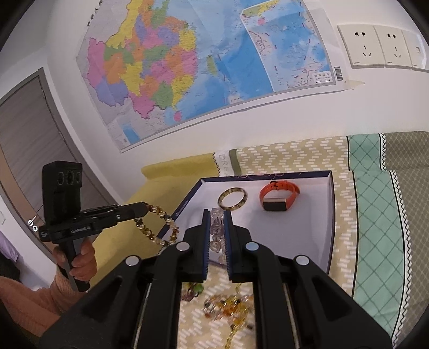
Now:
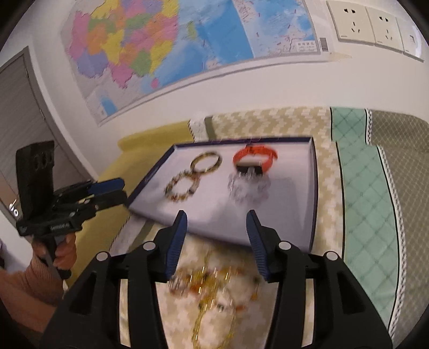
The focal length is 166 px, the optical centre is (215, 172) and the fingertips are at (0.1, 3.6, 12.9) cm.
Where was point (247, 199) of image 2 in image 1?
[272, 234]
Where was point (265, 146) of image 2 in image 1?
[288, 181]
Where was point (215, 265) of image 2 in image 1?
[245, 293]
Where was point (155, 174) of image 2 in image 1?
[185, 208]
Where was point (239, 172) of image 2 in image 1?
[264, 208]
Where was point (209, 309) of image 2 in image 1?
[240, 329]
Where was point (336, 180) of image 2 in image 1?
[352, 210]
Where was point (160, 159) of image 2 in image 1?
[188, 193]
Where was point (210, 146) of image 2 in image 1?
[236, 181]
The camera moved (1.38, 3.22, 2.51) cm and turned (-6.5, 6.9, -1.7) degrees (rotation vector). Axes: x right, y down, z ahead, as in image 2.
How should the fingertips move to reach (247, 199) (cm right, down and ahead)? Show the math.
Match in image 1: (272, 234)
Lens distortion: too large to triangulate
Depth: about 22.6 cm
Right of the camera = (x - centre x) * depth / focal length = (247 - 215) * 22.6 / 166 = 4.4 cm
Down from the camera = (y - centre y) * depth / focal length = (199 - 172) * 22.6 / 166 = 3.7 cm
From the fingertips = (right, down, depth) - fingertips = (4.4, 3.7, 22.6) - (0.1, 3.6, 12.9) = (4.3, 0.1, 9.7) cm
Between the fingers? no
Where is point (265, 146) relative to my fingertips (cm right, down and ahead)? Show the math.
Match in image 1: (288, 181)
Lens distortion: too large to triangulate
Depth: about 27.2 cm
Right of the camera: about 8.5 cm
Down from the camera: about -4.5 cm
From the fingertips = (right, down, depth) - fingertips = (8.5, -4.5, 27.2) - (0.1, 3.6, 12.9) = (8.4, -8.1, 14.3) cm
Between the fingers? no
